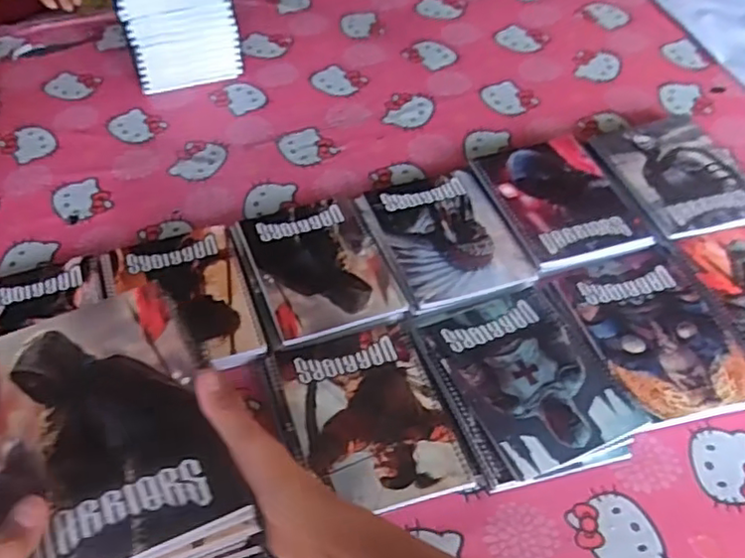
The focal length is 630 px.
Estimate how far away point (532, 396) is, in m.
0.645
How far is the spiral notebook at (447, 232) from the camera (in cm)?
77.1
